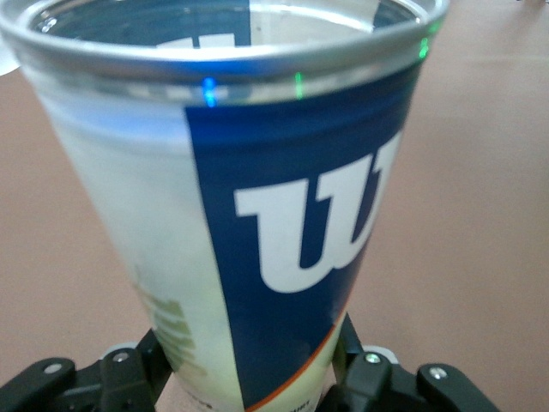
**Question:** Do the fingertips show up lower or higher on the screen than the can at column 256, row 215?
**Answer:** Lower.

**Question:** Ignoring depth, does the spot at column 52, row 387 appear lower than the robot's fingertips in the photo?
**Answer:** Yes.

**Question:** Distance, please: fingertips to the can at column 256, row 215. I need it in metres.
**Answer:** 0.127 m.

